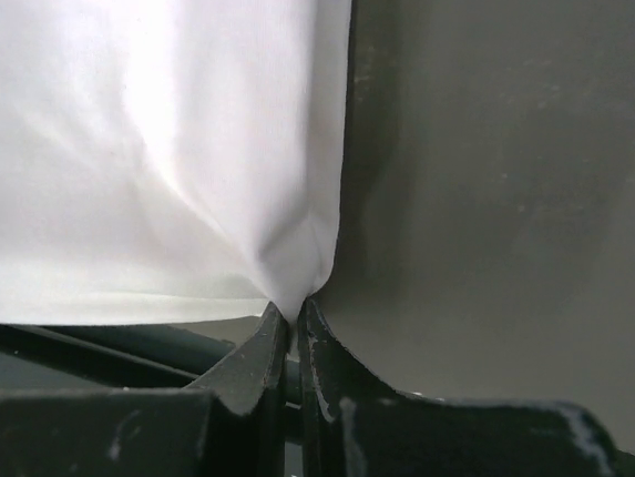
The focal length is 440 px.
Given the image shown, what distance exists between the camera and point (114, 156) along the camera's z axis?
0.13 metres

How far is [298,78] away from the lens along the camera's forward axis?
11.4 cm

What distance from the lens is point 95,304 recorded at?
154 mm

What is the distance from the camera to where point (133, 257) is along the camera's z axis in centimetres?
14.4

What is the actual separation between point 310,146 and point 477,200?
1.94 inches

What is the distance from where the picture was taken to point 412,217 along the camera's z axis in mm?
130

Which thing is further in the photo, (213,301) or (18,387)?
(18,387)

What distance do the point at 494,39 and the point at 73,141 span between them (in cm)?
12.5

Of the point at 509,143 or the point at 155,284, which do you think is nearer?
the point at 509,143

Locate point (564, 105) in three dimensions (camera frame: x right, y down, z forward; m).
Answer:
(0.062, -0.033, 0.110)

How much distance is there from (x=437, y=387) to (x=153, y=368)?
4.73 inches

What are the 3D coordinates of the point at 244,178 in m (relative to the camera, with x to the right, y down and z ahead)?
(-0.021, -0.017, 0.125)

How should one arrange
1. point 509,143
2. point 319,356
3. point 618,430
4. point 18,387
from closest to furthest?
point 319,356
point 509,143
point 618,430
point 18,387

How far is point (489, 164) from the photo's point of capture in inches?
4.70

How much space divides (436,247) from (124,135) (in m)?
0.10

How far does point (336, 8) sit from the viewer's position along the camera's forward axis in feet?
0.36

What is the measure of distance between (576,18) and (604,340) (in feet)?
0.30

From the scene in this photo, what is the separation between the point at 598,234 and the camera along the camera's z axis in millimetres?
120

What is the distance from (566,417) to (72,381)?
216 mm

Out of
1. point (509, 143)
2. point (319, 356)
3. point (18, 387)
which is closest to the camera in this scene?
point (319, 356)

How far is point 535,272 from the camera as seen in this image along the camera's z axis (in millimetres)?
128

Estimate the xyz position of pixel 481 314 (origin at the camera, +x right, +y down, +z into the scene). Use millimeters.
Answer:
(52, 24, 138)
